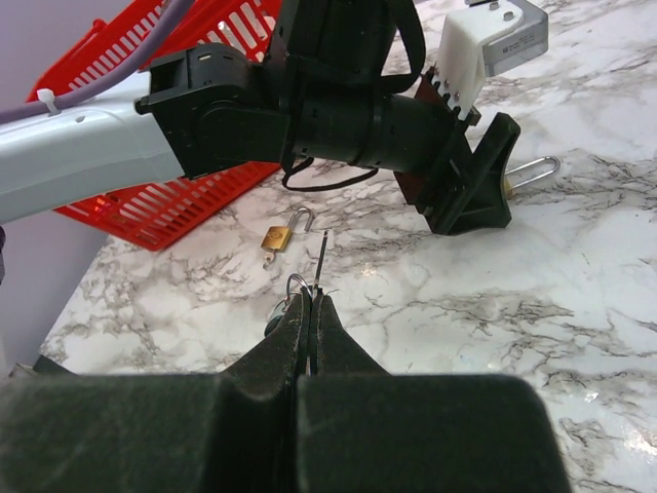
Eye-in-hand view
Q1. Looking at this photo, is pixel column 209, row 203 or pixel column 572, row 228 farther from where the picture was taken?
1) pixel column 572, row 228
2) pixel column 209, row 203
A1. 2)

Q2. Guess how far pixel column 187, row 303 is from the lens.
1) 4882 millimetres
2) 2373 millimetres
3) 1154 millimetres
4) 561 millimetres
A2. 4)

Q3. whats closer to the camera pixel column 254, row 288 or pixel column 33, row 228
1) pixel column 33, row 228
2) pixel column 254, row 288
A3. 2)

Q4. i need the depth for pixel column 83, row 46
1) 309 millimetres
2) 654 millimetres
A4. 2)

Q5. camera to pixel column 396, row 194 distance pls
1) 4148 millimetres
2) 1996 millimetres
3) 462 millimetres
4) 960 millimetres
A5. 3)

